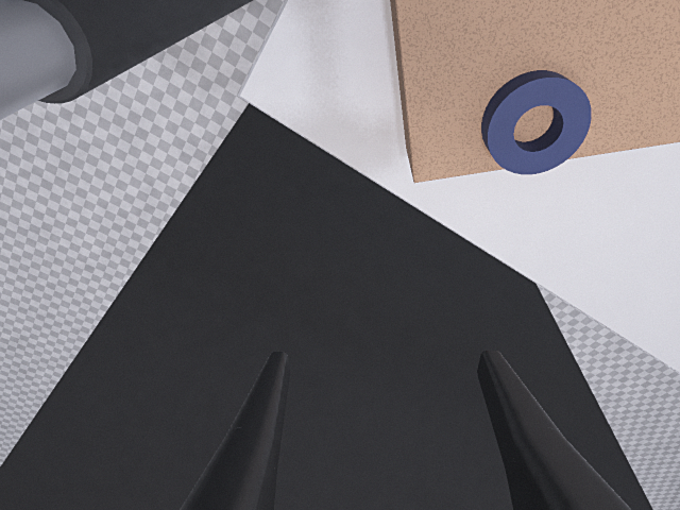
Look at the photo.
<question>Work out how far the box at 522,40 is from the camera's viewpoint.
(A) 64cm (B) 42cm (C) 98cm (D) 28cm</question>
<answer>(D) 28cm</answer>
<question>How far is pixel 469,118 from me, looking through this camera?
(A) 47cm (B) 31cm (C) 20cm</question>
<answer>(B) 31cm</answer>
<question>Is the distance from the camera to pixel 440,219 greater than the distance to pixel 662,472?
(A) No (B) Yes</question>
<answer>(A) No</answer>
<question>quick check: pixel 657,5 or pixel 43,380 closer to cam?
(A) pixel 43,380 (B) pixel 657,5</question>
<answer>(B) pixel 657,5</answer>
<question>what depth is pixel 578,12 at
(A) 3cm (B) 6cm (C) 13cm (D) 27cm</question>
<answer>(D) 27cm</answer>
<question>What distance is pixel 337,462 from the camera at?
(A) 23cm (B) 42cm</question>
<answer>(B) 42cm</answer>
